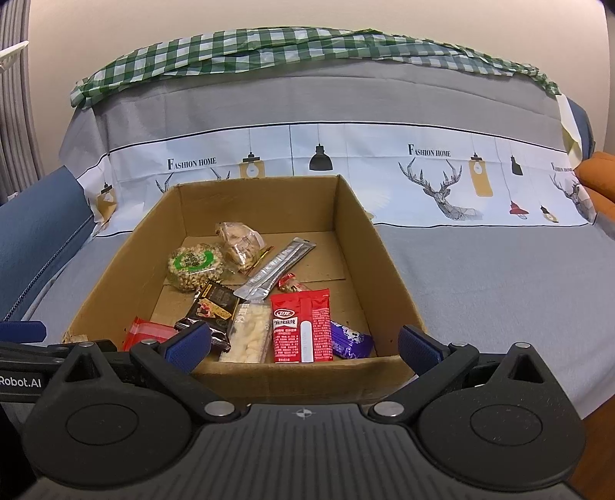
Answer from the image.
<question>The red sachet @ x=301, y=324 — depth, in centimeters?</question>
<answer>27.9 centimeters</answer>
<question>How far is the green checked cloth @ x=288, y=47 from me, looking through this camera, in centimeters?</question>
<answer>56.8 centimeters</answer>
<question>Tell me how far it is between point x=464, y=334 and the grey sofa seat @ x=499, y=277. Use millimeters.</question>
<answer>172 millimeters</answer>
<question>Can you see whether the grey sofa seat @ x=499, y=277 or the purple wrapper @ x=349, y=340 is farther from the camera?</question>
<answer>the grey sofa seat</answer>
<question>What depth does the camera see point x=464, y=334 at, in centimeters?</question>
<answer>31.4 centimeters</answer>
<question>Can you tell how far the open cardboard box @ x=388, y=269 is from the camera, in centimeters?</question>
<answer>24.6 centimeters</answer>
